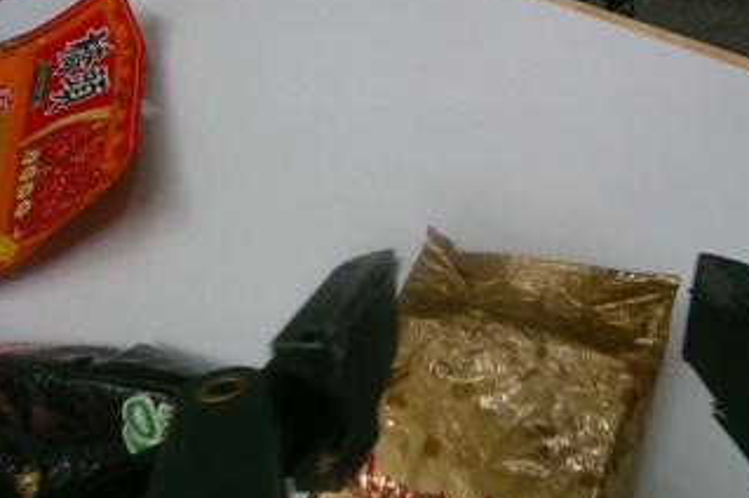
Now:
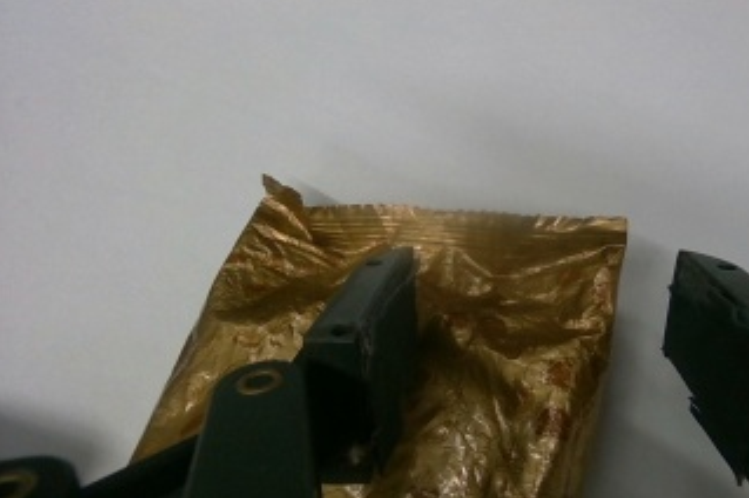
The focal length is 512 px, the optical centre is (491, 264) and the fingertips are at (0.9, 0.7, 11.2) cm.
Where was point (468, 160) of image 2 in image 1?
[569, 230]
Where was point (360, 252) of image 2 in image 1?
[488, 284]
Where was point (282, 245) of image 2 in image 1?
[440, 274]
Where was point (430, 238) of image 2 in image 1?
[538, 278]
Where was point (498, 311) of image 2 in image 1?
[586, 330]
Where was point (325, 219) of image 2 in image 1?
[468, 260]
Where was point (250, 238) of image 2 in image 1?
[420, 267]
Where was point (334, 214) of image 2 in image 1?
[474, 258]
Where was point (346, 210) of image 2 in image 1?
[482, 255]
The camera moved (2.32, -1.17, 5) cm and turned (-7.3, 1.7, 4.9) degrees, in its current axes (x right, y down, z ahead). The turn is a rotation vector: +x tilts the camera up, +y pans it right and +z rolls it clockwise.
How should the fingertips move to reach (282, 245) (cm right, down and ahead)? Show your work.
Same point in image 1: (440, 274)
Lens distortion: small
With the camera's turn undone = (440, 274) rotated by (7.3, -1.7, -4.9) degrees = (423, 214)
Disparity in x = 423 − 282 = 141 px
Pixels from centre = 423 − 491 = -68 px
Depth = (focal length × move right − pixels from centre × move ahead) / disparity = (512 × 2.32 − (-68) × 5) / 141 = (1187.84 − (-340)) / 141 = 1527.84 / 141 = 10.8 cm
Right of the camera = (x − centre x) × depth / focal length = (282 − 491) × 10.8 / 512 = -4.4 cm
Down from the camera = (y − centre y) × depth / focal length = (245 − 264) × 10.8 / 512 = -0.4 cm
Offset = (right, down, depth) − fingertips = (-4.4, -0.4, 10.8) − (0.9, 0.7, 11.2) = (-5.3, -1.1, -0.4) cm
Between the fingers? no
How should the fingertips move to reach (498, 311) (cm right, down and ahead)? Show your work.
Same point in image 1: (586, 330)
Lens distortion: small
With the camera's turn undone = (586, 330) rotated by (7.3, -1.7, -4.9) degrees = (572, 257)
Disparity in x = 572 − 498 = 74 px
Pixels from centre = 572 − 491 = 81 px
Depth = (focal length × move right − pixels from centre × move ahead) / disparity = (512 × 2.32 − 81 × 5) / 74 = (1187.84 − 405) / 74 = 782.84 / 74 = 10.6 cm
Right of the camera = (x − centre x) × depth / focal length = (498 − 491) × 10.6 / 512 = 0.1 cm
Down from the camera = (y − centre y) × depth / focal length = (311 − 264) × 10.6 / 512 = 1.0 cm
Offset = (right, down, depth) − fingertips = (0.1, 1.0, 10.6) − (0.9, 0.7, 11.2) = (-0.8, 0.3, -0.6) cm
Between the fingers? yes
